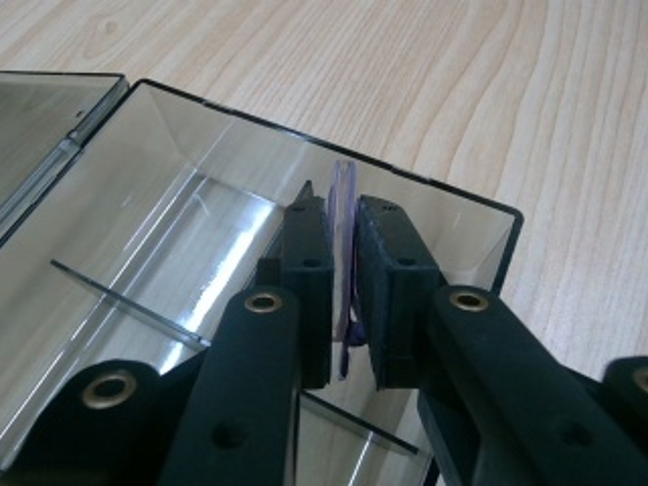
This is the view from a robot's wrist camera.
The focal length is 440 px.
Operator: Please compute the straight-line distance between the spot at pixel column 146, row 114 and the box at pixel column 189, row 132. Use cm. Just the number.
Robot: 1.5
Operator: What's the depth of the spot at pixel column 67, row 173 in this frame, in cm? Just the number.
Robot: 12.7
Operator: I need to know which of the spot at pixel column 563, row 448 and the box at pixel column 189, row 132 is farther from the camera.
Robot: box at pixel column 189, row 132
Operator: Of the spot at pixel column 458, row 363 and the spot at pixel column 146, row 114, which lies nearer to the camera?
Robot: spot at pixel column 458, row 363
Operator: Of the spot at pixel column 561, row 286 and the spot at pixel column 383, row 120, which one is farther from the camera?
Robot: spot at pixel column 383, row 120
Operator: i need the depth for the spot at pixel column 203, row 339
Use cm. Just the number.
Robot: 14.4
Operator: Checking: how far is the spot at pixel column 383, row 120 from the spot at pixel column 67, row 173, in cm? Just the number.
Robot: 12.2
